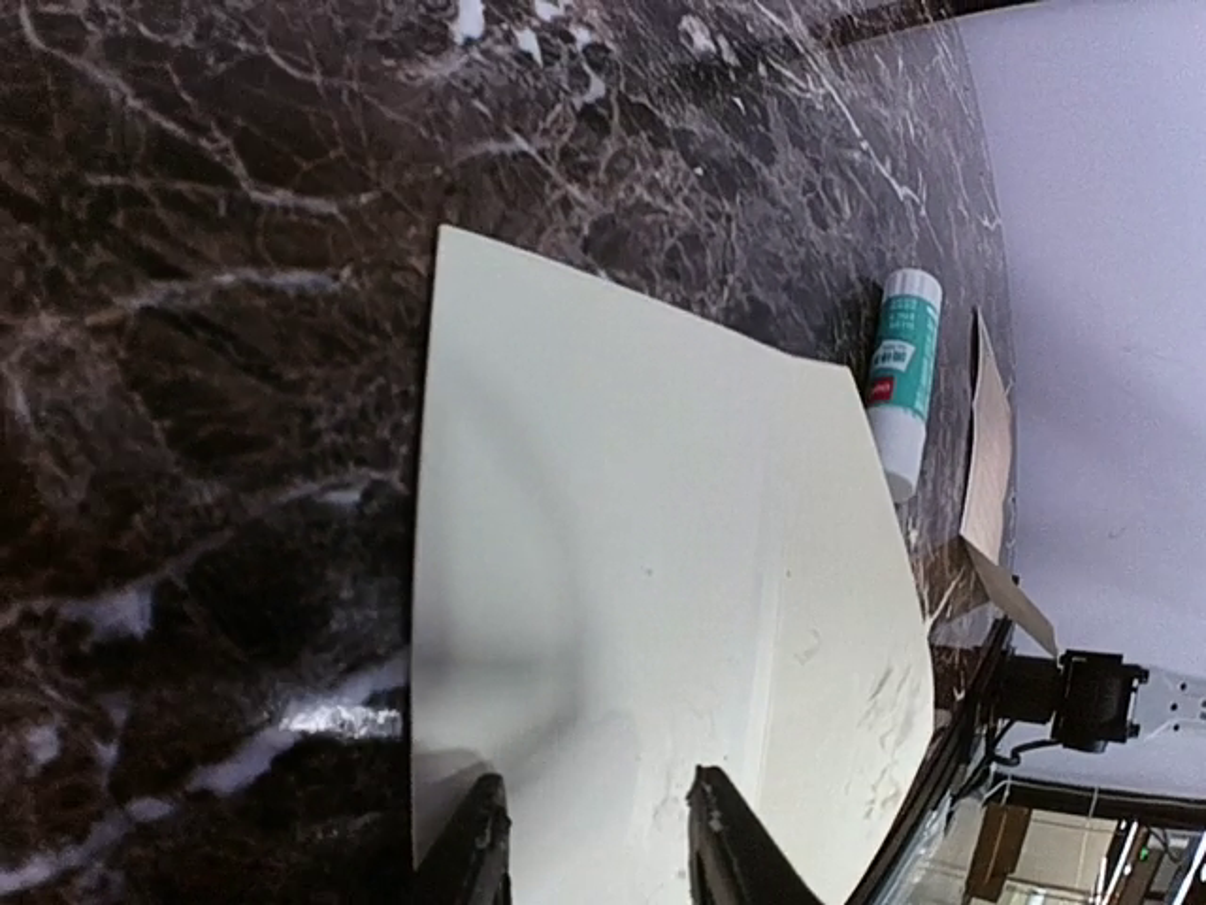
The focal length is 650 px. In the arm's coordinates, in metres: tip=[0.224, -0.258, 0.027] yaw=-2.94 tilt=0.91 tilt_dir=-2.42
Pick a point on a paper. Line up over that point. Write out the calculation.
Paper: pixel (664, 579)
Going straight down, the gripper lands at: (538, 769)
Error right in the image ≈ 0.034 m
Error up in the image ≈ 0.029 m
Image right, in the arm's axes = (cos(yaw), sin(yaw)) = (cos(-2.94), sin(-2.94)) = (-0.980, -0.200)
Image up, in the arm's axes = (-sin(yaw), cos(yaw)) = (0.200, -0.980)
Move = error right × image right + error up × image up = 0.034 × (-0.980, -0.200) + 0.029 × (0.200, -0.980) = (-0.028, -0.035) m
Goal = tip + move = (0.224, -0.258) + (-0.028, -0.035) = (0.196, -0.293) m
Distance to move = √((-0.028)² + (-0.035)²) = 0.045 m
Already lined up (within 0.02 m)? 0.045 ≥ 0.02, so no
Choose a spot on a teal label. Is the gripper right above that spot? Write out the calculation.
Teal label: pixel (907, 340)
Going straight down, the gripper lands at: (538, 769)
Error right in the image ≈ 0.156 m
Error up in the image ≈ 0.090 m
Image right, in the arm's axes = (cos(yaw), sin(yaw)) = (cos(-2.94), sin(-2.94)) = (-0.980, -0.200)
Image up, in the arm's axes = (-sin(yaw), cos(yaw)) = (0.200, -0.980)
Move = error right × image right + error up × image up = 0.156 × (-0.980, -0.200) + 0.090 × (0.200, -0.980) = (-0.135, -0.119) m
Goal = tip + move = (0.224, -0.258) + (-0.135, -0.119) = (0.089, -0.377) m
Distance to move = √((-0.135)² + (-0.119)²) = 0.180 m
Lined up (within 0.02 m)? 0.180 ≥ 0.02, so no
